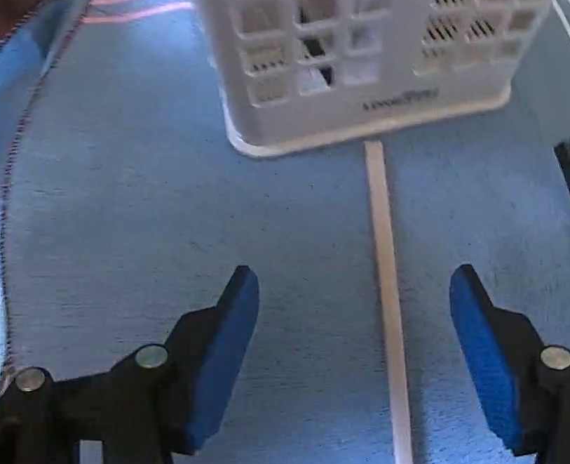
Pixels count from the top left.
Query: Give a pixel on a pale chopstick, and its distance along the optical axis in centimeters. Answer in JSON.
Result: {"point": [390, 312], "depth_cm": 15.3}
Query: Determine whether the spot at column 149, row 330 is positioned farther from the camera than the spot at column 147, row 145. Answer in JSON.
Result: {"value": false}
